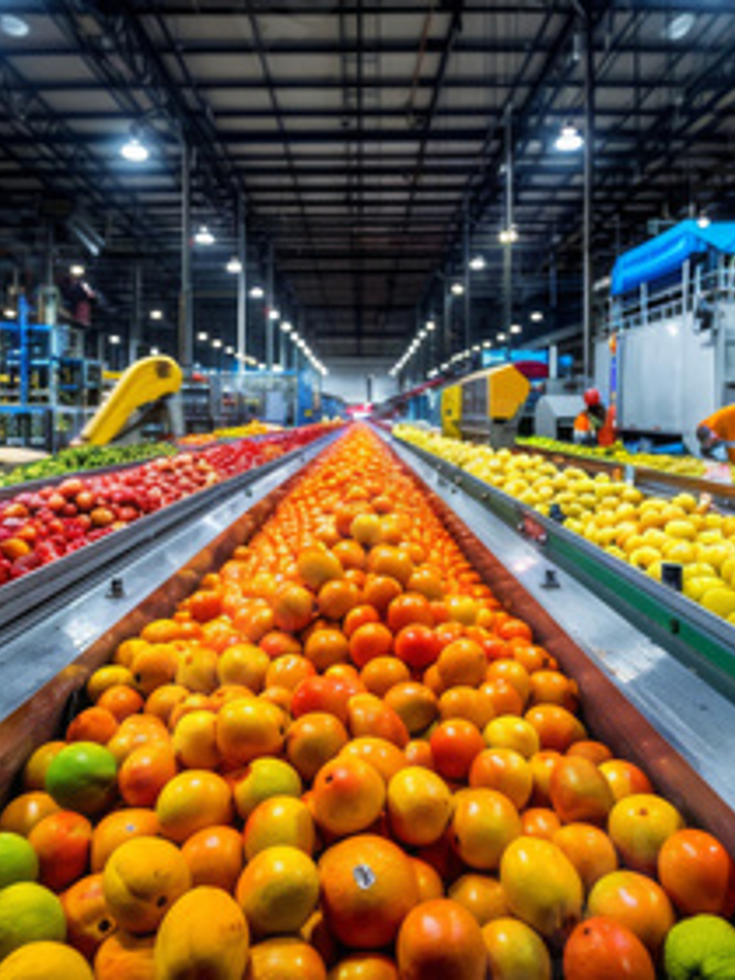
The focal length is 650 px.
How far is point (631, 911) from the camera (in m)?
1.000
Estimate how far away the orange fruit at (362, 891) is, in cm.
101.8
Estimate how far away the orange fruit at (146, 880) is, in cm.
99.8
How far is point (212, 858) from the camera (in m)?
1.096
